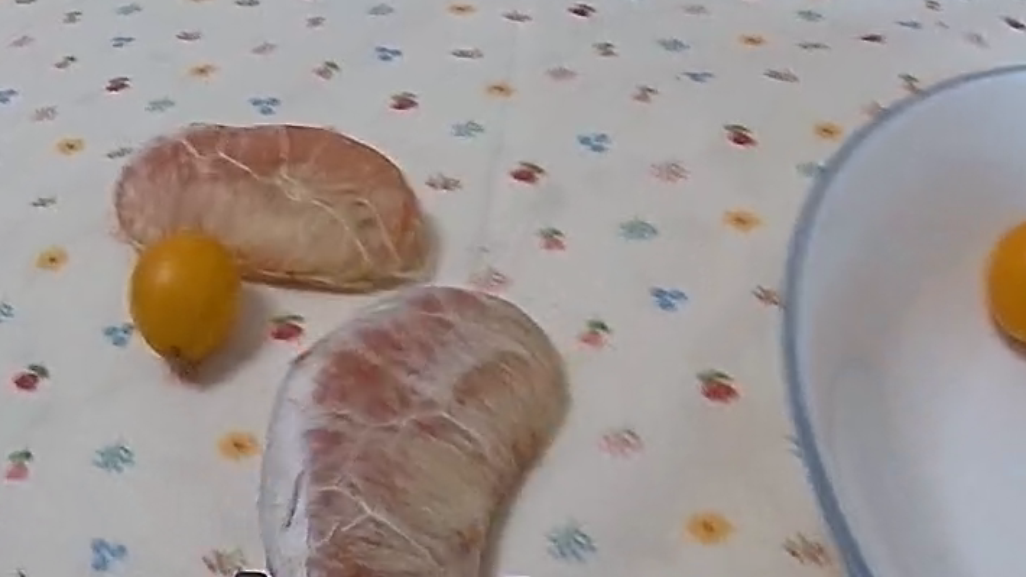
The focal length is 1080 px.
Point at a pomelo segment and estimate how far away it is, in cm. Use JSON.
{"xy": [406, 495], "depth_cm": 15.6}
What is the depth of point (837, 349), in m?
0.165
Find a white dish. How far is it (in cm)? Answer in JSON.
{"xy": [934, 545], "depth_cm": 16.2}
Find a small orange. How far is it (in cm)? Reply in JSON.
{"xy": [187, 291], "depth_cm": 21.2}
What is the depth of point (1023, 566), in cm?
16.1
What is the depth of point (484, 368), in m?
0.193
